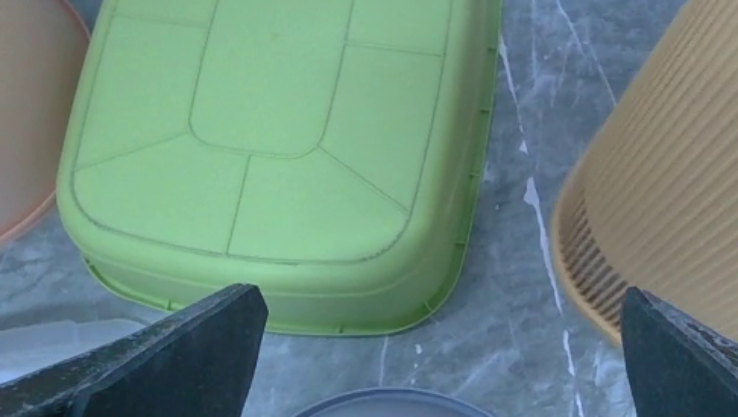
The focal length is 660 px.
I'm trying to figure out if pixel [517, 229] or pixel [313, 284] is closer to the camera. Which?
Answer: pixel [313, 284]
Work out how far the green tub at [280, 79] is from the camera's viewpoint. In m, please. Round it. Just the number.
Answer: 0.43
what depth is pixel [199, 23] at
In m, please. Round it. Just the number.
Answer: 0.44
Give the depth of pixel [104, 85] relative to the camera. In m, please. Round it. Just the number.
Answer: 0.44
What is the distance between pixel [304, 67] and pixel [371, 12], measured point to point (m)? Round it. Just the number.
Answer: 0.06
